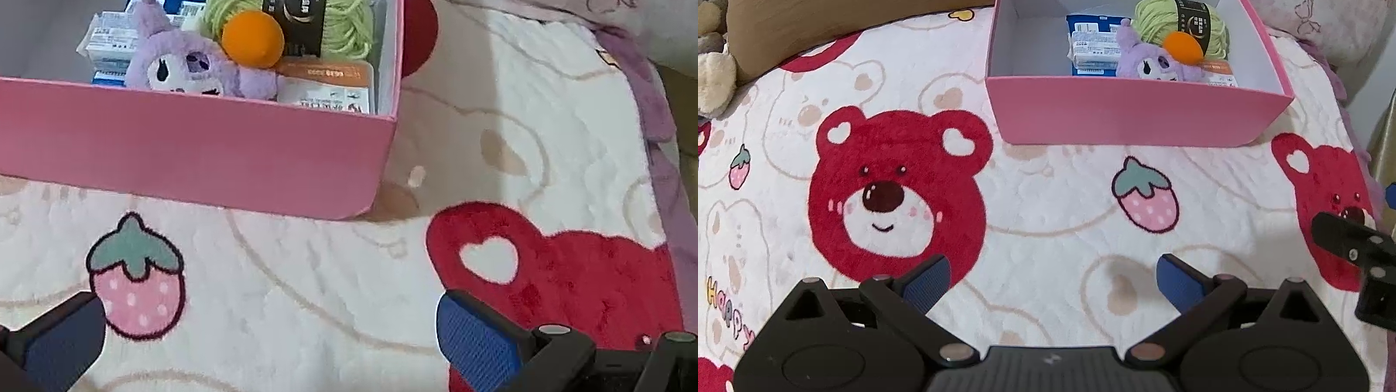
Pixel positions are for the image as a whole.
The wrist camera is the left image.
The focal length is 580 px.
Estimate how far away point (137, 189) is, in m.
0.356
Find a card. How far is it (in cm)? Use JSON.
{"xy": [330, 90], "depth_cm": 37.2}
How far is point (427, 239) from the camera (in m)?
0.340
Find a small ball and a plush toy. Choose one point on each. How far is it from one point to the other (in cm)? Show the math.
Small ball: pixel (252, 41), depth ≈ 35.1 cm
Plush toy: pixel (190, 70), depth ≈ 34.3 cm
Difference in the image plane ≈ 4.2 cm
Depth difference = 35.1 − 34.3 = 0.8 cm
Distance = √(difference in the image plane² + depth difference²) = √(4.2² + 0.8²) = 4.3 cm
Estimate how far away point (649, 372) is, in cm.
7.1
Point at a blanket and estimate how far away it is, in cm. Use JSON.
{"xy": [314, 329], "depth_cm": 31.1}
